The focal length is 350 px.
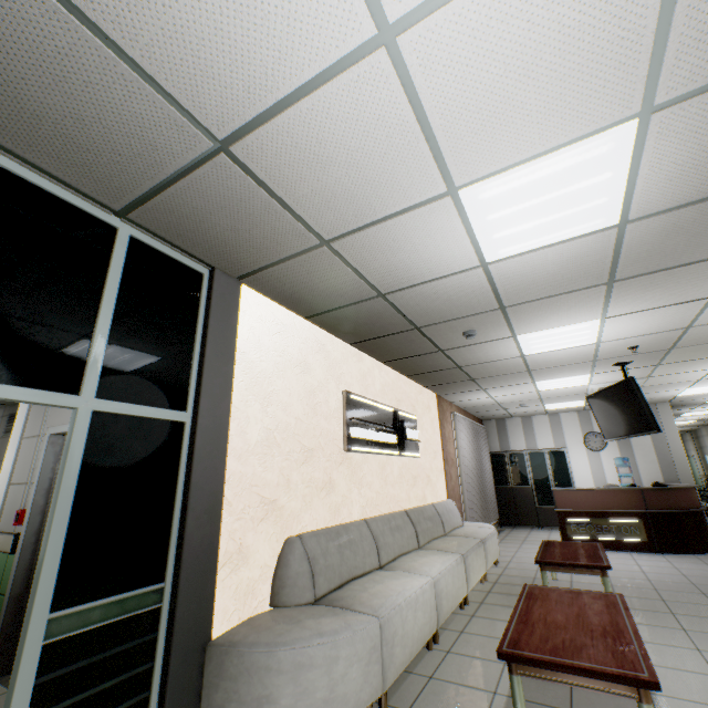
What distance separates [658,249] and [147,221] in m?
4.02

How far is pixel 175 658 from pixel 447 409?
731cm

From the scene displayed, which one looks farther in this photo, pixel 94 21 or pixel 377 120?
pixel 377 120

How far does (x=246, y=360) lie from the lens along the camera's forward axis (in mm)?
3164

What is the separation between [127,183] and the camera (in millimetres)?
2146

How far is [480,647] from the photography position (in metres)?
3.37

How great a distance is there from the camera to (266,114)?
1.79 meters

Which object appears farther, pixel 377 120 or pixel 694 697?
pixel 694 697

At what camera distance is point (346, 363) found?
474cm

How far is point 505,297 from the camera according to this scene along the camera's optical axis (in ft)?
12.1

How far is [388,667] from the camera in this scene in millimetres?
2545

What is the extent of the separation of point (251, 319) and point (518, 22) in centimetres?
269

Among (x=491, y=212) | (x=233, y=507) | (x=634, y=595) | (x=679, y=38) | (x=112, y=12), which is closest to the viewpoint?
(x=112, y=12)

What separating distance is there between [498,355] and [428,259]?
3101mm

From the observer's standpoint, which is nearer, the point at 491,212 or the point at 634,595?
the point at 491,212

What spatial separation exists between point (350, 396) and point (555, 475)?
8789mm

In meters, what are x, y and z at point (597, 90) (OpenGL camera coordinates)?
(1.18, 1.27, -1.71)

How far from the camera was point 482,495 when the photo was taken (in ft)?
31.3

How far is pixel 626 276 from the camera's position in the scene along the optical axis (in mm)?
3359

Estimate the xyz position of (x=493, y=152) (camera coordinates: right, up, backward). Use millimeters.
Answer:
(798, 1152, -2020)

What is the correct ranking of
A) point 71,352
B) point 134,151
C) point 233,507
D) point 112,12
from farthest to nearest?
point 233,507 → point 71,352 → point 134,151 → point 112,12

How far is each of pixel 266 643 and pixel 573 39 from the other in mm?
3570

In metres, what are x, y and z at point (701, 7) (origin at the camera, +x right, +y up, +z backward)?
(1.39, 1.38, -1.41)
